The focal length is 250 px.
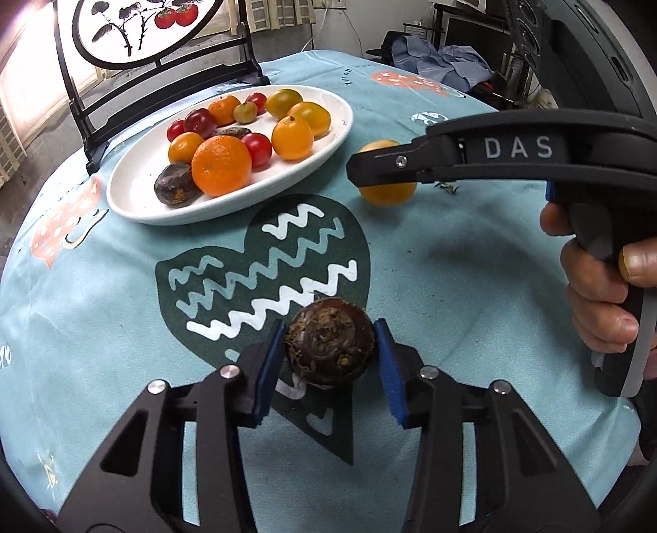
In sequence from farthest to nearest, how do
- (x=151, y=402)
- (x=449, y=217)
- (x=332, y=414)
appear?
(x=449, y=217), (x=332, y=414), (x=151, y=402)

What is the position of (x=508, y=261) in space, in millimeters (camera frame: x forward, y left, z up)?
(147, -128, -1)

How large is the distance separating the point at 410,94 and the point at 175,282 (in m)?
0.382

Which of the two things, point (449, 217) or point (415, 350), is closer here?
point (415, 350)

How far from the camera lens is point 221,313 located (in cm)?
13.4

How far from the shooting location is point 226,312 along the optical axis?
13.4 centimetres

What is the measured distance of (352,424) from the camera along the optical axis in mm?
100

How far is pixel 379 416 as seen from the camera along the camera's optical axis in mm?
101

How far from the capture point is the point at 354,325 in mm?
110

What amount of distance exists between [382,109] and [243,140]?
17.9cm

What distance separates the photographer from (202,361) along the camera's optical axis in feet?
0.387

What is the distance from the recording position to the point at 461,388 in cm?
7.2

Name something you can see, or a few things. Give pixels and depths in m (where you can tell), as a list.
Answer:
- white oval plate (136, 197): 0.186 m
- dark brown water chestnut (328, 344)

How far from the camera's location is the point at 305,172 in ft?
0.535

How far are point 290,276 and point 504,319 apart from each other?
13.5cm

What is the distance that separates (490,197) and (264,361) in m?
0.212

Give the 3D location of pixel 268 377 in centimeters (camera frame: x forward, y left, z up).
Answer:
(8.3, 2.2, -4.3)

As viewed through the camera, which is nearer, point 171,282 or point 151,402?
point 151,402
